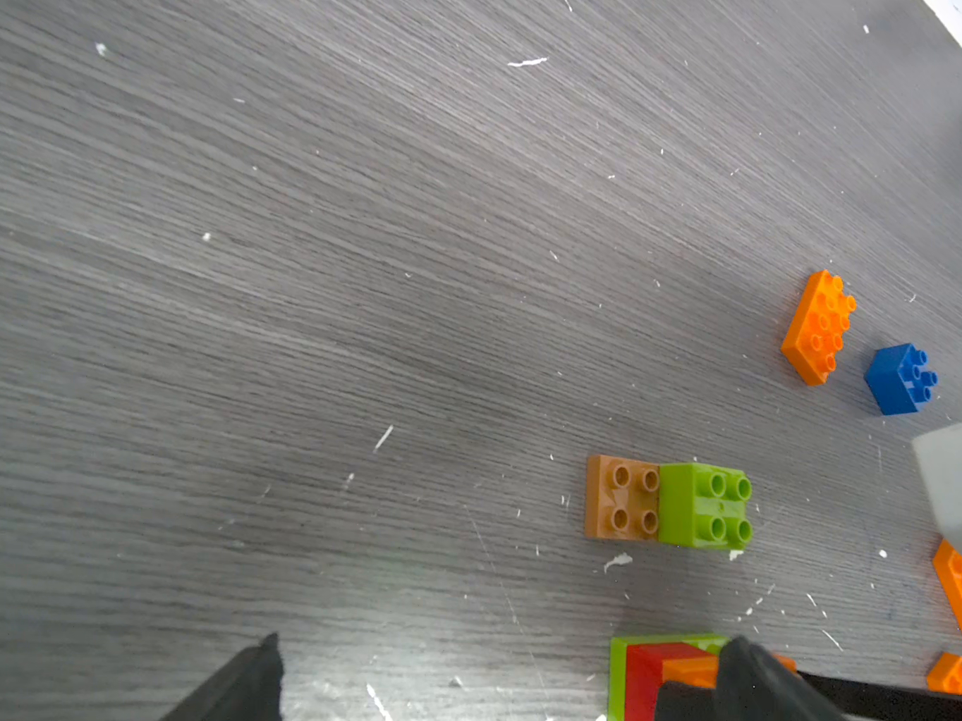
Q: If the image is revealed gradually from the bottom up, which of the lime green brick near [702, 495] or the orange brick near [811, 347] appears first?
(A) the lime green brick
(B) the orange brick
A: (A)
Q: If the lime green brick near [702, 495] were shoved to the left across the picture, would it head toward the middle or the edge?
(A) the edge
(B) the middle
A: (B)
